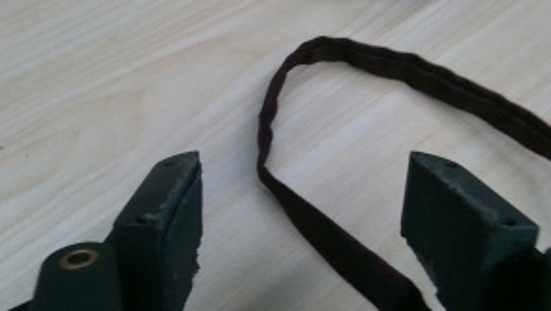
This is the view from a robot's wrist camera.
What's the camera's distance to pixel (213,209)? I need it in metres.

Approx. 0.148 m

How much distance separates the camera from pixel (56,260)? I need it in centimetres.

Approx. 6.7 cm

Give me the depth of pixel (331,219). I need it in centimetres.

Approx. 14.8 cm

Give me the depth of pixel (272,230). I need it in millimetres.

Approx. 145 mm

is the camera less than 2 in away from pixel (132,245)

No

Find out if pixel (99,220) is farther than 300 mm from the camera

No

